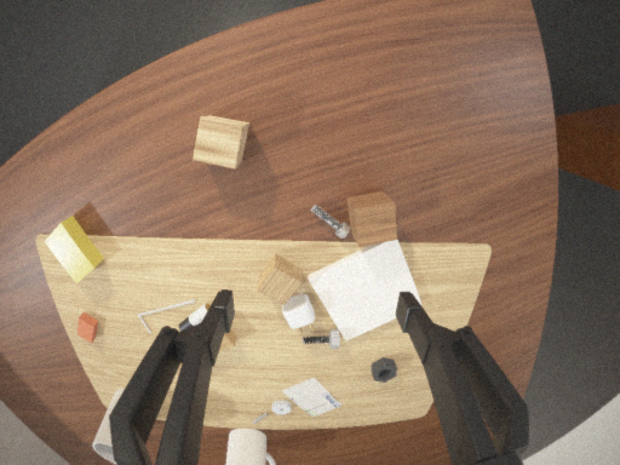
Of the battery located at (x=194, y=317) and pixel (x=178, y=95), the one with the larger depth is the battery located at (x=194, y=317).
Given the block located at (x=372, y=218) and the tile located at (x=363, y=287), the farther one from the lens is the tile.
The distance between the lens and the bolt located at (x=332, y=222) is 30.1 cm.
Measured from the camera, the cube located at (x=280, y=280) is 29.5 cm away.
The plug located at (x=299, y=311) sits 31.5 cm from the camera.
